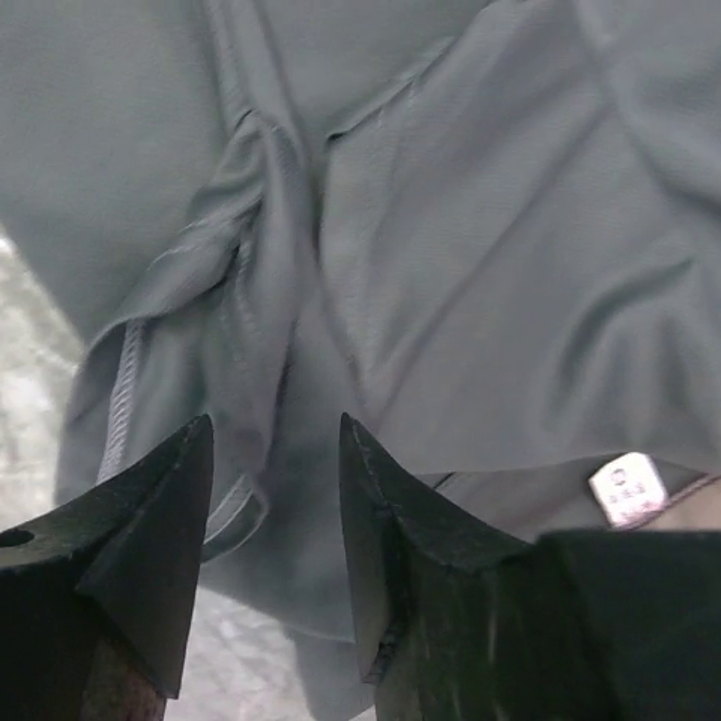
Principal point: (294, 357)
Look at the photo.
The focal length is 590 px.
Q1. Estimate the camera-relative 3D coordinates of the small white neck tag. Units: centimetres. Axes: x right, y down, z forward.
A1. [12.7, 4.9, 22.2]

